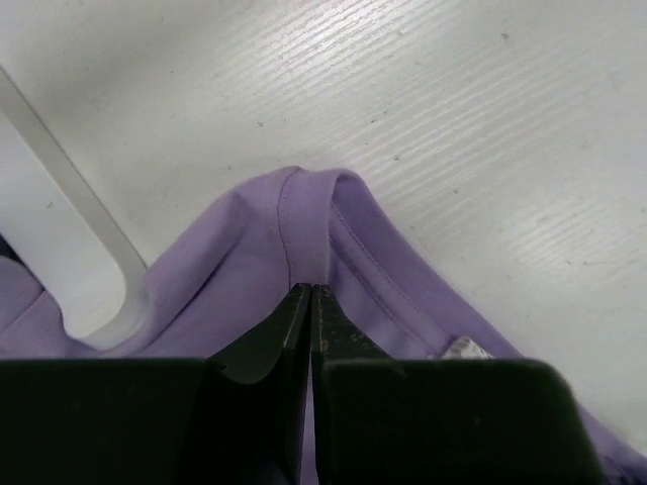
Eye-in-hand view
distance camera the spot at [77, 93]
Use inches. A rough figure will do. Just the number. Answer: 6
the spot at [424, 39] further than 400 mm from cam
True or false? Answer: False.
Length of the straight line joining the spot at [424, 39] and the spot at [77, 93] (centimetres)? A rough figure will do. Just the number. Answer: 14
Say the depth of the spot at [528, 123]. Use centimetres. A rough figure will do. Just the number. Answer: 16
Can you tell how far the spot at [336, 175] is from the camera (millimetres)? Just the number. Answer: 151
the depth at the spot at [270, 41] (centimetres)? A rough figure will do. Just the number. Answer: 15
